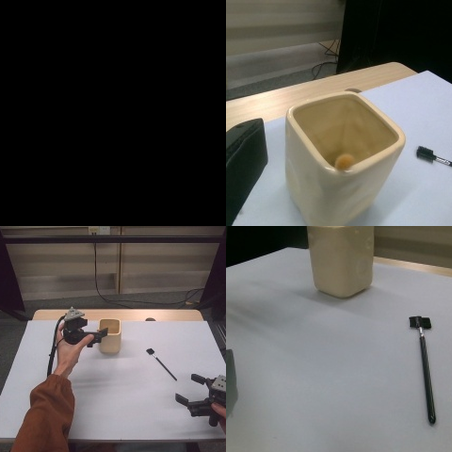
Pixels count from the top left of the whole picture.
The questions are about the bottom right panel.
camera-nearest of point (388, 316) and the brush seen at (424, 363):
the brush seen at (424, 363)
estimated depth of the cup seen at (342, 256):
330 millimeters
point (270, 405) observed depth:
206 millimeters
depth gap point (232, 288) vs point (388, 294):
76 millimeters
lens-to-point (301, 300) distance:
386 millimeters
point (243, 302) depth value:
394 millimeters
